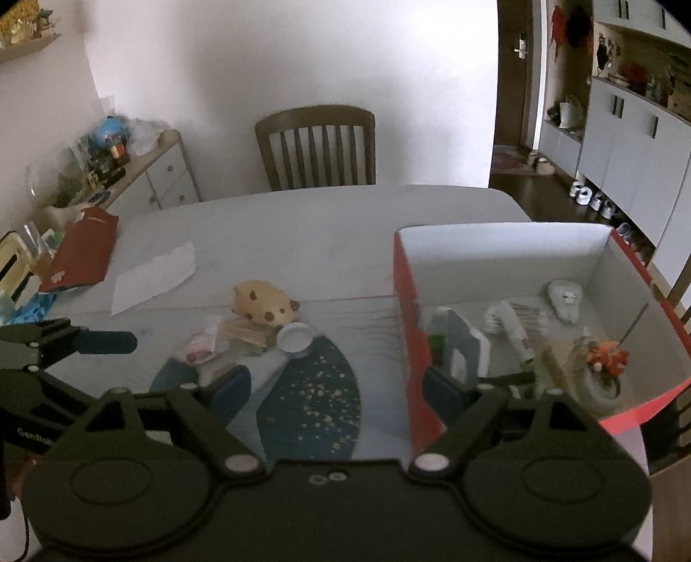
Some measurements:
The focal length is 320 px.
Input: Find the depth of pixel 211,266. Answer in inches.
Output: Somewhere near 18.7 inches.
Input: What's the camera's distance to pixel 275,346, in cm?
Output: It's 35.6 centimeters away.
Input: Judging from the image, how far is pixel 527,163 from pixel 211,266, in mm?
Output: Roughly 2855 millimeters in a straight line.
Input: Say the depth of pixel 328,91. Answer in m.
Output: Close to 1.026 meters.
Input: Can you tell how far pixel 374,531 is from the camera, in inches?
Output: The camera is 1.5 inches from pixel 374,531.
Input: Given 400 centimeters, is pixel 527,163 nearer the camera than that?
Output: Yes.
